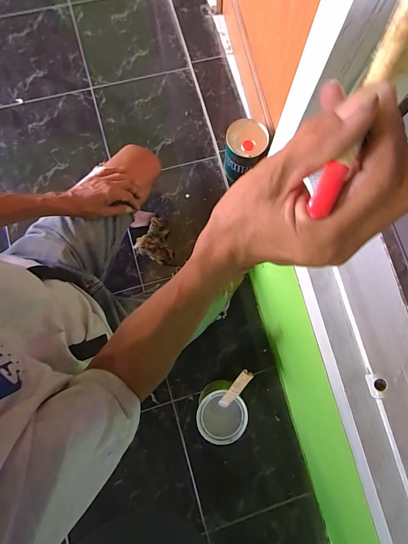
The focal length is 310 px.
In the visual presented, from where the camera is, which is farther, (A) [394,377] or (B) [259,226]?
(A) [394,377]

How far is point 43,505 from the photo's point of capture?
0.225m

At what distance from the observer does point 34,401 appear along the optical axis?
27.9 centimetres

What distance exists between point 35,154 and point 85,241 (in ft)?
1.496

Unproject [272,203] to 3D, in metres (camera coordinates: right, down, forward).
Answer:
(0.038, -0.037, 0.163)

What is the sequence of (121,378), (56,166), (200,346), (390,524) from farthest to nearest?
(56,166), (200,346), (390,524), (121,378)

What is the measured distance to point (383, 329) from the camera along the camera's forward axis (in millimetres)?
386

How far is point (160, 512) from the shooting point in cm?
70.4

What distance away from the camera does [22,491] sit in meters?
0.218

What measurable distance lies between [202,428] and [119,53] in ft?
3.439

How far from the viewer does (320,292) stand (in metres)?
0.402

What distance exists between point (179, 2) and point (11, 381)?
114.6 centimetres

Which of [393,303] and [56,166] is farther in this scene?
[56,166]

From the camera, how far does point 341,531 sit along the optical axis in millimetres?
661

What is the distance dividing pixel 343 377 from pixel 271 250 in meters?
0.300

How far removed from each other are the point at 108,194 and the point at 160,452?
0.603 metres

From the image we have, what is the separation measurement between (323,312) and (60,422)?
314 mm

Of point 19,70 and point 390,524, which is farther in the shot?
point 19,70

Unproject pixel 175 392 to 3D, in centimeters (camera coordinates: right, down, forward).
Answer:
(-6.3, 29.6, 77.7)

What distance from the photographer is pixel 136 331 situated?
11.77 inches

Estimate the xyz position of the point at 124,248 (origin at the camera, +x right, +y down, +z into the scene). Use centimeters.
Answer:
(-20.1, -6.3, 83.9)

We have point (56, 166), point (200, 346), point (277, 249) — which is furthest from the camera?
point (56, 166)

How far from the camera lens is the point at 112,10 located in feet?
3.184
